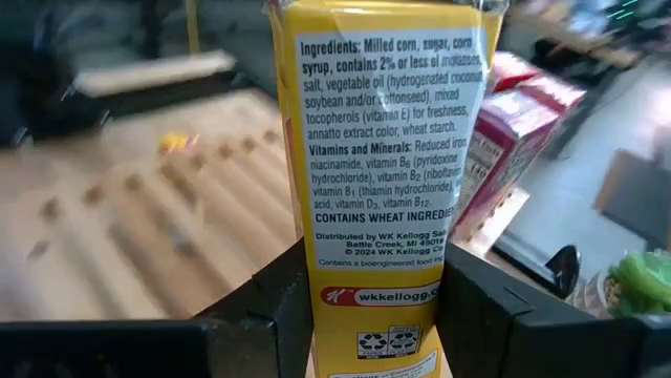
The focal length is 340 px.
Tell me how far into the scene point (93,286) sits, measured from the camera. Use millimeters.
199 millimeters
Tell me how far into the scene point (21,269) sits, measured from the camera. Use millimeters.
197 millimeters
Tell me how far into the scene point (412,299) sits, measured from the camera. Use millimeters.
82 millimeters
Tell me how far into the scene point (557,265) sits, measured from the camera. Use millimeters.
528 millimeters
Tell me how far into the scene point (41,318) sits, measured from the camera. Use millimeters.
179 millimeters
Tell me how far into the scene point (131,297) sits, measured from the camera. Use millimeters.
199 millimeters
